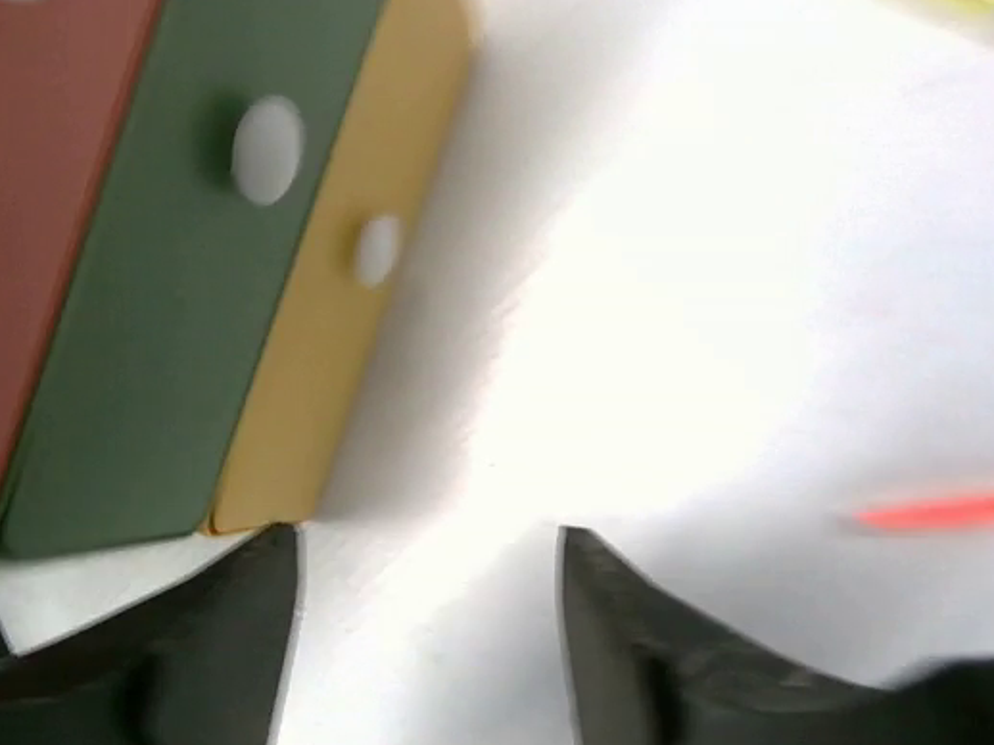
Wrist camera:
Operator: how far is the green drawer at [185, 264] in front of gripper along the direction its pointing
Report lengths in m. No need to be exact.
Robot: Approx. 0.05 metres
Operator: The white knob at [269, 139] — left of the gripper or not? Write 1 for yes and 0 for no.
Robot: 1
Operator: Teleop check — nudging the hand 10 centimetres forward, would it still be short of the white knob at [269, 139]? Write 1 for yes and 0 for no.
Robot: 0
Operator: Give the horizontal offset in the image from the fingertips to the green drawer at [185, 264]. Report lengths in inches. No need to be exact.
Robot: 2 inches to the left
